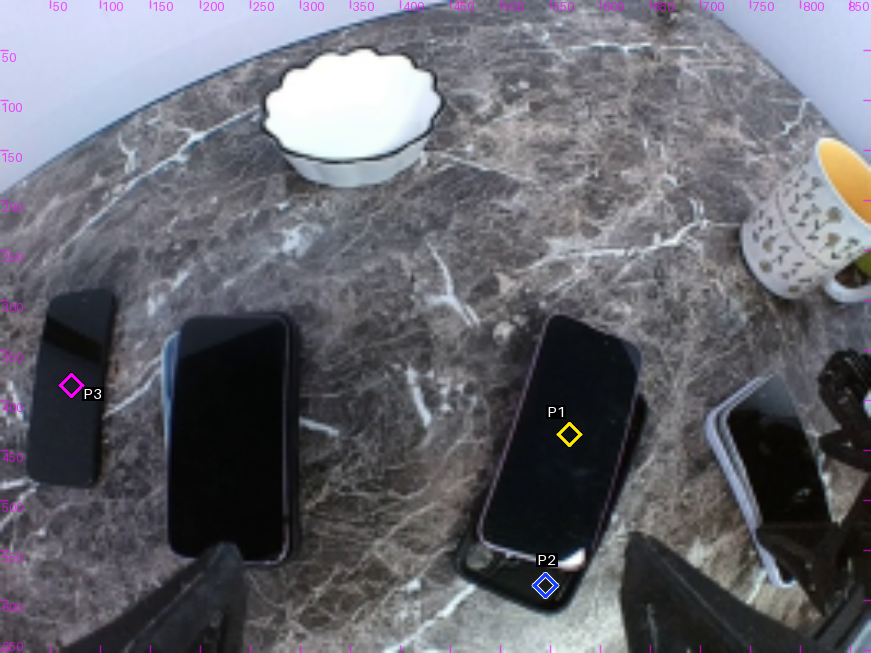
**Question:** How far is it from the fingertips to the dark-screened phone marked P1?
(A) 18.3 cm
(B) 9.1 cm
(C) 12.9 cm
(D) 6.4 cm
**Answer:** (A) 18.3 cm

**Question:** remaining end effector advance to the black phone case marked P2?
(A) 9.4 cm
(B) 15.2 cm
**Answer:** (A) 9.4 cm

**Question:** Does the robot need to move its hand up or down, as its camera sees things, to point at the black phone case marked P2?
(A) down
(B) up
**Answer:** (A) down

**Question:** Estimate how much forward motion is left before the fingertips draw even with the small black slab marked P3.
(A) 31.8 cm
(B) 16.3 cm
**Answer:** (B) 16.3 cm

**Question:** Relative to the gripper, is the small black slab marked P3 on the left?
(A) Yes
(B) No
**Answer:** (A) Yes

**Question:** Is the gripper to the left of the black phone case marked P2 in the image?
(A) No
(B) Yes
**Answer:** (B) Yes

